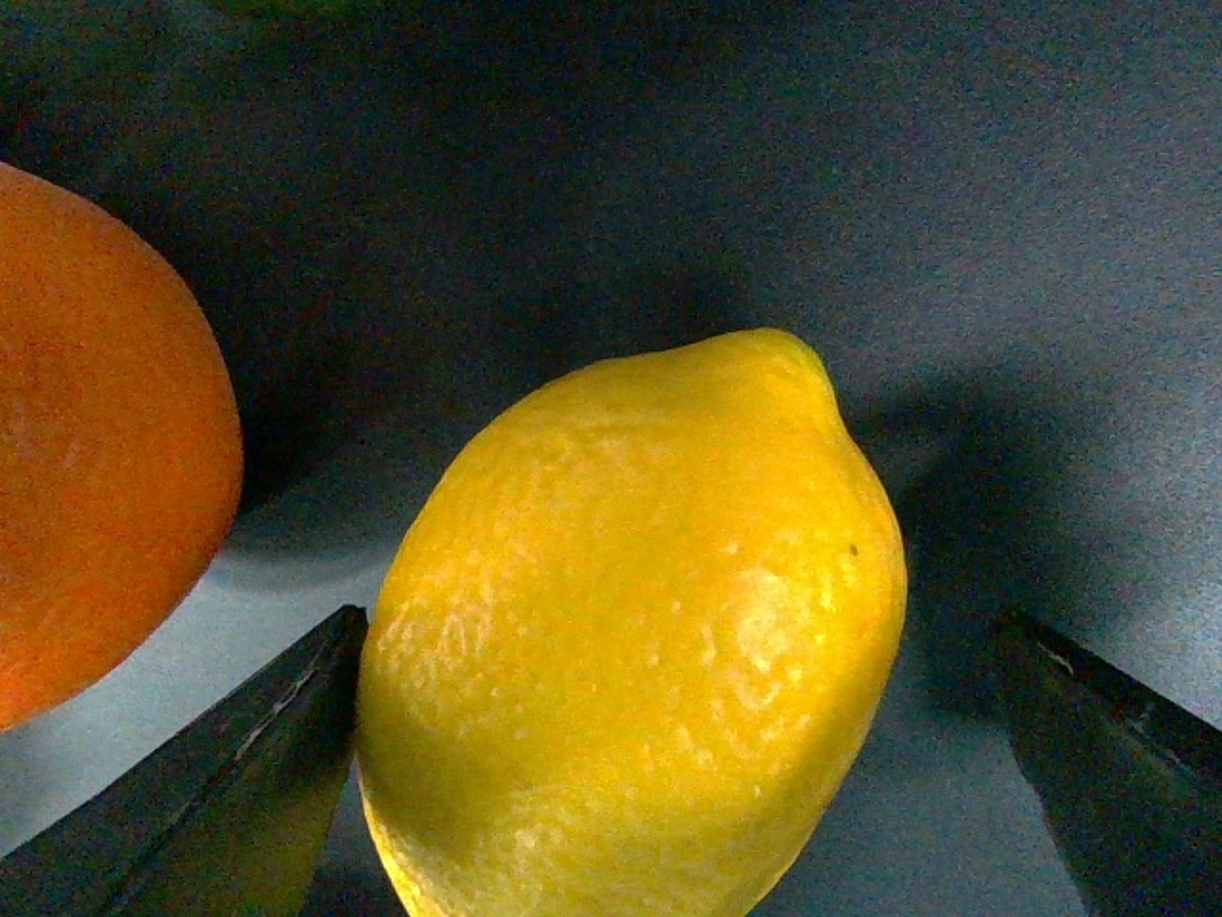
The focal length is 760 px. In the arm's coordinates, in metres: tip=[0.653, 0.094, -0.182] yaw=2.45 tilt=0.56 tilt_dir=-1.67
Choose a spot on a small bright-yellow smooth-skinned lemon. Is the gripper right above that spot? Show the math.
Small bright-yellow smooth-skinned lemon: at (631, 652)
Going straight down, the gripper lands at: (671, 638)
Gap right in the picture: about 0.003 m
Gap up in the picture: about 0.006 m
Picture right, in the arm's axes = (cos(yaw), sin(yaw)) = (cos(2.45), sin(2.45)) = (-0.770, 0.638)
Picture up, in the arm's axes = (-sin(yaw), cos(yaw)) = (-0.638, -0.770)
Move = gap right * picture right + gap up * picture up = 0.003 * (-0.770, 0.638) + 0.006 * (-0.638, -0.770) = (-0.006, -0.003) m
Goal = tip + move = (0.653, 0.094) + (-0.006, -0.003) = (0.647, 0.091) m
Distance to move = sqrt((-0.006)^2 + (-0.003)^2) = 0.007 m
Lined up (within 0.02 m)? 0.007 < 0.02, so yes
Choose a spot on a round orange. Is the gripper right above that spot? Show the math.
Round orange: at (96, 423)
Going straight down, the gripper lands at: (671, 638)
Gap right in the picture: about -0.075 m
Gap up in the picture: about 0.028 m
Picture right, in the arm's axes = (cos(yaw), sin(yaw)) = (cos(2.45), sin(2.45)) = (-0.770, 0.638)
Picture up, in the arm's axes = (-sin(yaw), cos(yaw)) = (-0.638, -0.770)
Move = gap right * picture right + gap up * picture up = -0.075 * (-0.770, 0.638) + 0.028 * (-0.638, -0.770) = (0.040, -0.069) m
Goal = tip + move = (0.653, 0.094) + (0.040, -0.069) = (0.693, 0.025) m
Distance to move = sqrt(0.040^2 + (-0.069)^2) = 0.080 m
Lined up (within 0.02 m)? 0.080 >= 0.02, so no
